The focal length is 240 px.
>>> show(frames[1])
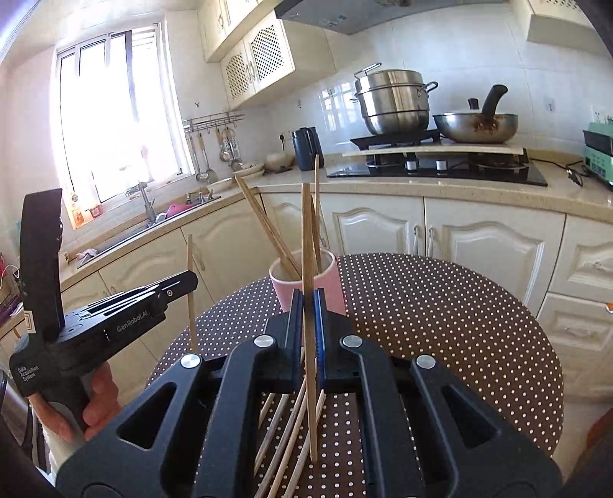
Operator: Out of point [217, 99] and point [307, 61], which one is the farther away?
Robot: point [217, 99]
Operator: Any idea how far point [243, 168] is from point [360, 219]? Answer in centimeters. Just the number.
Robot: 103.7
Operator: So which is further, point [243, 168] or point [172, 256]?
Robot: point [243, 168]
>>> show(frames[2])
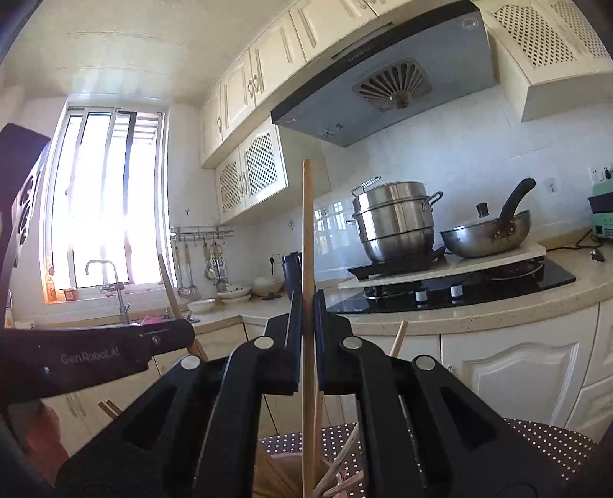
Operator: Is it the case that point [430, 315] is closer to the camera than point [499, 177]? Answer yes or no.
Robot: yes
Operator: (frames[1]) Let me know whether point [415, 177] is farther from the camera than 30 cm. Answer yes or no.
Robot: yes
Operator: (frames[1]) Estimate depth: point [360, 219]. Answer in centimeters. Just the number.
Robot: 78.4
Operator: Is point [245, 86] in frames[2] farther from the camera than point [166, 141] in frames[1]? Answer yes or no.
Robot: no
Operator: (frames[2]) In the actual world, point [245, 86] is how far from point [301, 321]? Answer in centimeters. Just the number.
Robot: 143.3
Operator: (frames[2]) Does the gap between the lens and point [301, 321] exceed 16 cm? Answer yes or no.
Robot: no
